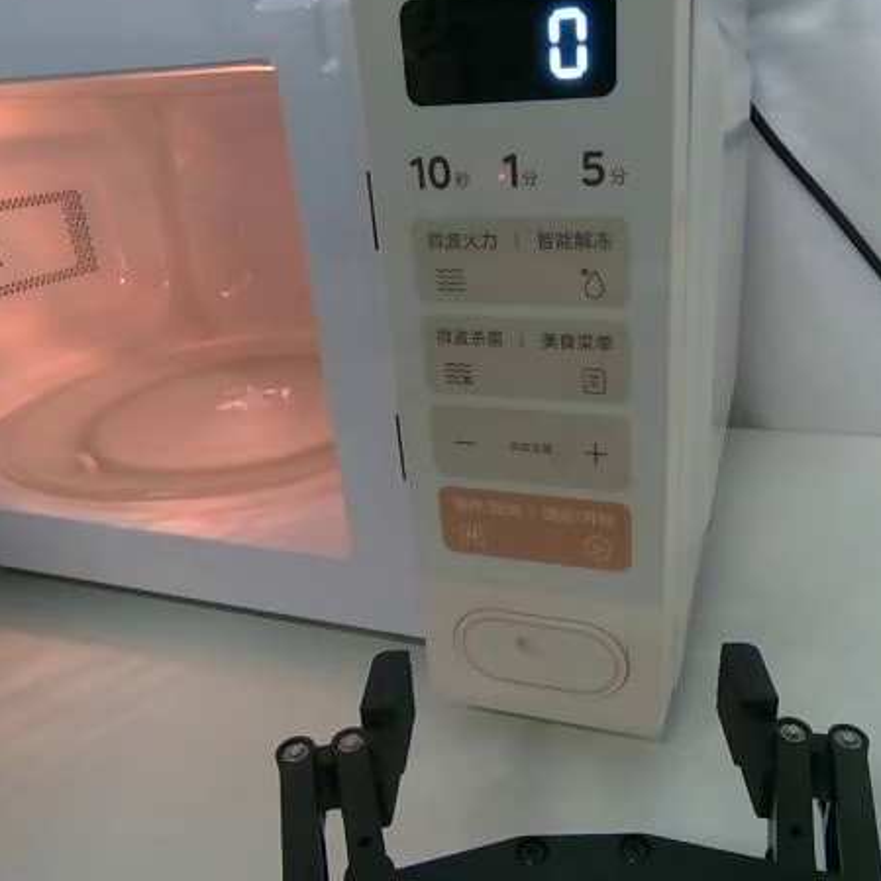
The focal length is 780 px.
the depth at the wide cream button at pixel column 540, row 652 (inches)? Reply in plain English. Along the camera's viewing axis, the wide cream button at pixel column 540, row 652 is 9.8 inches out.
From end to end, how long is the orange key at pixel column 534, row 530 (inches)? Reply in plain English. From one end to the other, the orange key at pixel column 534, row 530 is roughly 2.3 inches.
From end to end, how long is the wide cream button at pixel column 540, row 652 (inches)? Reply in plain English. Judging from the image, the wide cream button at pixel column 540, row 652 is about 2.3 inches long.
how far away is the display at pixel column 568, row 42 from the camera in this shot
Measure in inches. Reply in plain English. Seen from the camera, the display at pixel column 568, row 42 lies at a depth of 6.9 inches.
